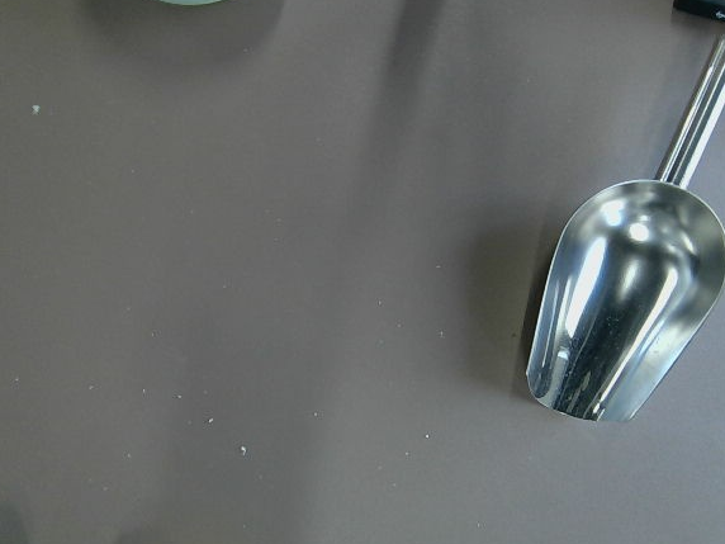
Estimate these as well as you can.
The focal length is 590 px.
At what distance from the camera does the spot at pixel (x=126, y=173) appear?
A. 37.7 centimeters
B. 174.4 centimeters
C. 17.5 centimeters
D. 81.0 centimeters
A. 37.7 centimeters
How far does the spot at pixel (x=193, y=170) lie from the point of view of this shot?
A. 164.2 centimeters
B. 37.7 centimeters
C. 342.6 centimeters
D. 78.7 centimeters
B. 37.7 centimeters
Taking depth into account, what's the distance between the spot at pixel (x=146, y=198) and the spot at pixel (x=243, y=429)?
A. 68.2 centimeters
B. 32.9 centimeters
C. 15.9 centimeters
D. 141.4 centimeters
C. 15.9 centimeters
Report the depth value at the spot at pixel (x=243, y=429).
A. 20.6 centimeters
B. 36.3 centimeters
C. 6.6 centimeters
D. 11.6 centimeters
B. 36.3 centimeters
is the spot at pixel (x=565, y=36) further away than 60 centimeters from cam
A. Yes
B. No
B. No
